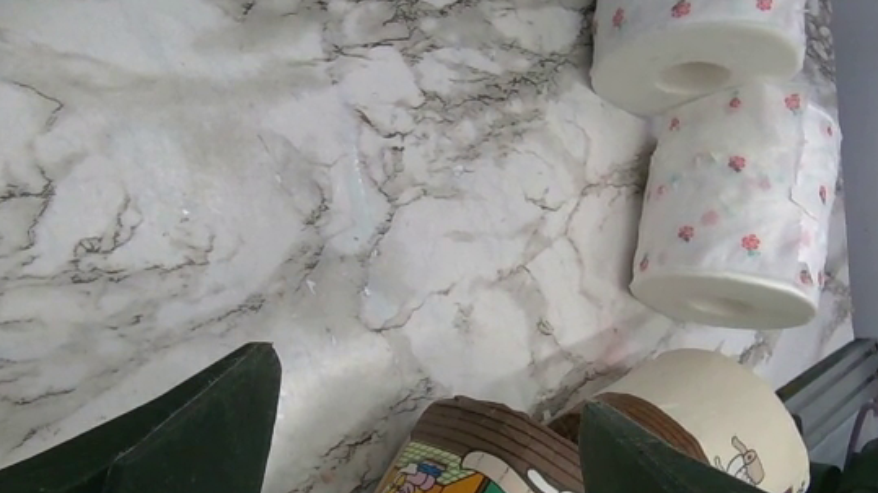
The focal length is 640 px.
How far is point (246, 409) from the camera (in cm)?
12.9
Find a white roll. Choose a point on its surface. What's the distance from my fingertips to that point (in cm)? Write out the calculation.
Where the fingertips would meet: at (420, 417), depth ≈ 14.9 cm
White roll: at (698, 15), depth ≈ 31.1 cm
Forward = object depth - fingertip depth = 31.1 - 14.9 = 16.2 cm
Right of the fingertips ≈ 13.0 cm
Down from the fingertips ≈ -17.7 cm
Total distance = √(forward² + right² + down²) = √(16.2² + 13.0² + (-17.7)²) = 27.3 cm
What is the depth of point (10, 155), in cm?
20.3
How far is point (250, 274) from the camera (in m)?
0.255
